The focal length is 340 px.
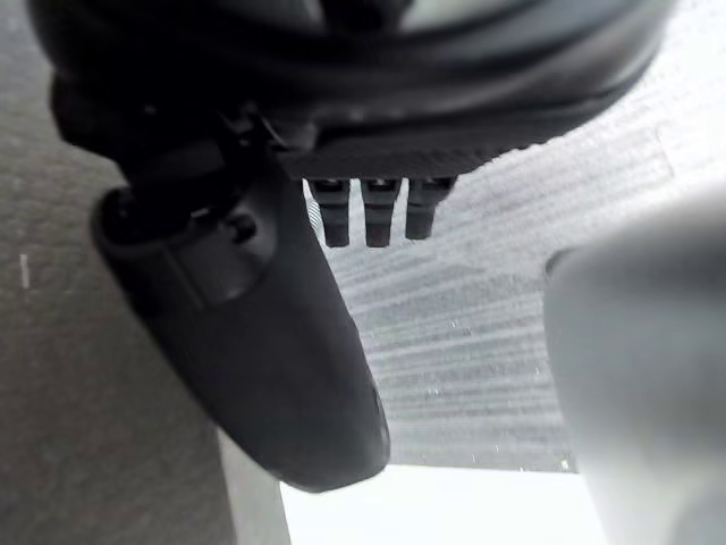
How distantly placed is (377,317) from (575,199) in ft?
1.412

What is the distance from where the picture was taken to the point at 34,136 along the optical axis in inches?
3.97

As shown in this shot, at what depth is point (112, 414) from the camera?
0.106m

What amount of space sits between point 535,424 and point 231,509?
60.8 cm

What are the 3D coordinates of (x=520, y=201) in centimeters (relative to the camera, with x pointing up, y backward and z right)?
(13.0, -59.0, 26.3)

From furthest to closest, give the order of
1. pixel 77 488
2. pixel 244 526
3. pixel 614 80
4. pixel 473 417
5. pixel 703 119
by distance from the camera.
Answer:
pixel 473 417, pixel 703 119, pixel 244 526, pixel 77 488, pixel 614 80

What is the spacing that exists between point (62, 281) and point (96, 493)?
0.063 m

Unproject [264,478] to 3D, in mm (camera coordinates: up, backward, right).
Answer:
(-83, -140, -42)

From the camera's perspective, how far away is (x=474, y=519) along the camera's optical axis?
512 millimetres

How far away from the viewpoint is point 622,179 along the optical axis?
51.7 centimetres

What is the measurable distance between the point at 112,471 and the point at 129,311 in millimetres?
49

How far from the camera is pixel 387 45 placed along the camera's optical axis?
44 mm

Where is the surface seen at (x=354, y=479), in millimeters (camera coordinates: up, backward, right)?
(-47, -79, -3)

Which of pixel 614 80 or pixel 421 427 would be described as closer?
pixel 614 80

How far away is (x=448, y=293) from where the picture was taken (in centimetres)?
66.4

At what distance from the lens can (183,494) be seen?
114mm

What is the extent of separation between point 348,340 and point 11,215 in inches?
4.16

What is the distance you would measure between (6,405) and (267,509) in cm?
9.5

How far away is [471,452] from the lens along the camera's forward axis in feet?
2.150

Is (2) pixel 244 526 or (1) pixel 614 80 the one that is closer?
(1) pixel 614 80

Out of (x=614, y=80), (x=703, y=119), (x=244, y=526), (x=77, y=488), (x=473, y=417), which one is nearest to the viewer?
(x=614, y=80)

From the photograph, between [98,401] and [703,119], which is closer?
[98,401]

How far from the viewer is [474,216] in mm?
631
